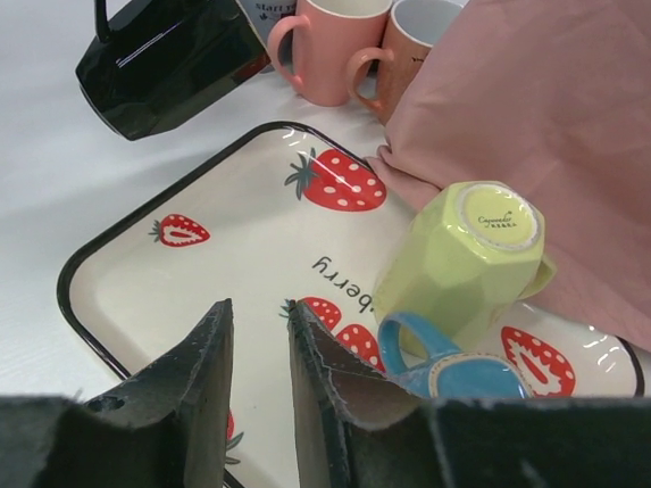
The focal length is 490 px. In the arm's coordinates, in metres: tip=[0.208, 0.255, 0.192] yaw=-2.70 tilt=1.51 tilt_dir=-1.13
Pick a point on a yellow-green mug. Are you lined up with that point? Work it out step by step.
Yellow-green mug: pixel (470, 264)
Spot straight below the gripper: (231, 455)
Gap right in the image ~ 0.120 m
Gap up in the image ~ 0.077 m
Image right, in the arm's axes = (cos(yaw), sin(yaw)) = (cos(-2.70), sin(-2.70)) = (-0.904, -0.427)
Image up, in the arm's axes = (-sin(yaw), cos(yaw)) = (0.427, -0.904)
Move = gap right * image right + gap up * image up = 0.120 * (-0.904, -0.427) + 0.077 * (0.427, -0.904) = (-0.076, -0.121) m
New position = tip + move = (0.208, 0.255) + (-0.076, -0.121) = (0.132, 0.134) m
Length of the move = sqrt((-0.076)**2 + (-0.121)**2) = 0.143 m
Lined up (within 0.02 m)? 0.143 >= 0.02, so no
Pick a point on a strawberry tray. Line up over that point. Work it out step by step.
Strawberry tray: pixel (276, 229)
Spot straight below the gripper: (231, 455)
Gap right in the image ~ 0.028 m
Gap up in the image ~ 0.172 m
Image right, in the arm's axes = (cos(yaw), sin(yaw)) = (cos(-2.70), sin(-2.70)) = (-0.904, -0.427)
Image up, in the arm's axes = (-sin(yaw), cos(yaw)) = (0.427, -0.904)
Move = gap right * image right + gap up * image up = 0.028 * (-0.904, -0.427) + 0.172 * (0.427, -0.904) = (0.048, -0.167) m
New position = tip + move = (0.208, 0.255) + (0.048, -0.167) = (0.256, 0.088) m
Length of the move = sqrt(0.048**2 + (-0.167)**2) = 0.174 m
Lined up already (within 0.02 m)? 0.174 >= 0.02, so no
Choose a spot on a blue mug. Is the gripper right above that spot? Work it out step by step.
Blue mug: pixel (460, 374)
Spot straight below the gripper: (231, 455)
Gap right in the image ~ 0.100 m
Gap up in the image ~ 0.013 m
Image right, in the arm's axes = (cos(yaw), sin(yaw)) = (cos(-2.70), sin(-2.70)) = (-0.904, -0.427)
Image up, in the arm's axes = (-sin(yaw), cos(yaw)) = (0.427, -0.904)
Move = gap right * image right + gap up * image up = 0.100 * (-0.904, -0.427) + 0.013 * (0.427, -0.904) = (-0.085, -0.054) m
New position = tip + move = (0.208, 0.255) + (-0.085, -0.054) = (0.123, 0.201) m
Length of the move = sqrt((-0.085)**2 + (-0.054)**2) = 0.101 m
Lined up (within 0.02 m)? 0.101 >= 0.02, so no
